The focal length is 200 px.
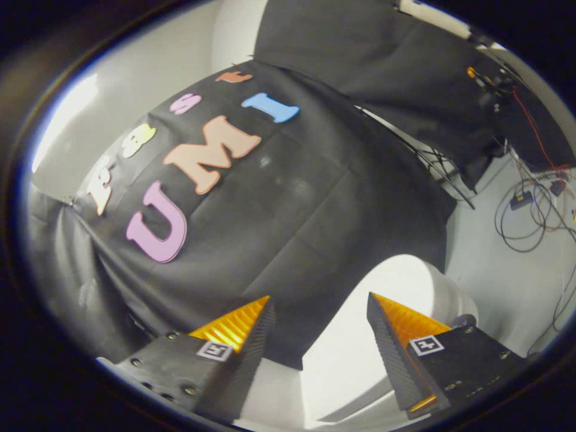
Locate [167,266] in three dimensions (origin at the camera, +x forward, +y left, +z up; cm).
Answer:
(66.2, 49.8, -21.8)

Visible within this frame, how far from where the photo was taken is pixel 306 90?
901 millimetres

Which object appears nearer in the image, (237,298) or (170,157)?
(237,298)

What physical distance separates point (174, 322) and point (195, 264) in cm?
31.5

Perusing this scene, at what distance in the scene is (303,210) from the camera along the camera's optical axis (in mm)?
723

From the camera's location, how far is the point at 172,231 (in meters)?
0.699

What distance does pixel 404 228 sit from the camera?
0.716 m

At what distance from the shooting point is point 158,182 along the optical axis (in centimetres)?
74.4

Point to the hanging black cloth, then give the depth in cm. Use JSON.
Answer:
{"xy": [292, 228], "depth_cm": 70.6}

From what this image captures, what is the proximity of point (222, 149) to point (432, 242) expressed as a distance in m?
1.067

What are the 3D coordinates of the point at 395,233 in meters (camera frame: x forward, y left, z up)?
(0.706, -0.432, -0.077)

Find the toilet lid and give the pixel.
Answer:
(393,281)

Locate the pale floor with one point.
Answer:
[507,281]

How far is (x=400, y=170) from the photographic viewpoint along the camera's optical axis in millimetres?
803

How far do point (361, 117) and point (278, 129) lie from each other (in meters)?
0.464

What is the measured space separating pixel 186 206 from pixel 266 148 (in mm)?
432

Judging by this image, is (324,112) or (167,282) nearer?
(167,282)

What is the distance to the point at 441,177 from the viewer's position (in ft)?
2.915

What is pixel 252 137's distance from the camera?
81.8cm

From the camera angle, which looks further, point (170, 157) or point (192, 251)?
point (170, 157)
